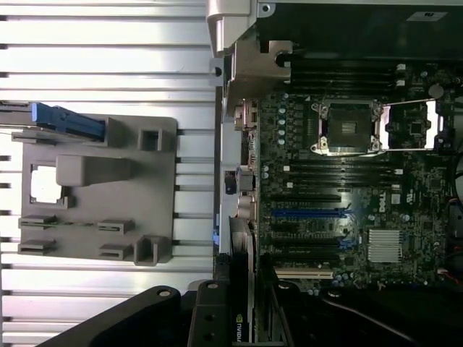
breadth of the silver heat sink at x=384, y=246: 4.4cm
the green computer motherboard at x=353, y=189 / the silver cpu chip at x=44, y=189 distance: 42.4cm
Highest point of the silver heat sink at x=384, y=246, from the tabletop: 2.0cm
